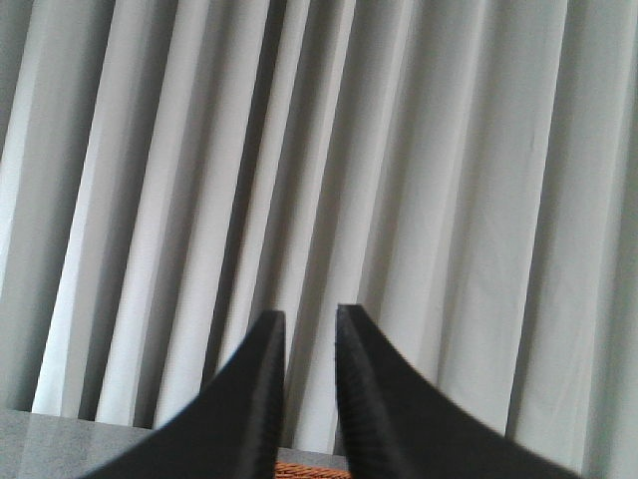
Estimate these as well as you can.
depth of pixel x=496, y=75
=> 33.0 in
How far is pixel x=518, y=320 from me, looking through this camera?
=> 31.9 in
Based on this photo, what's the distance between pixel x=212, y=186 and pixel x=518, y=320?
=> 21.6 in
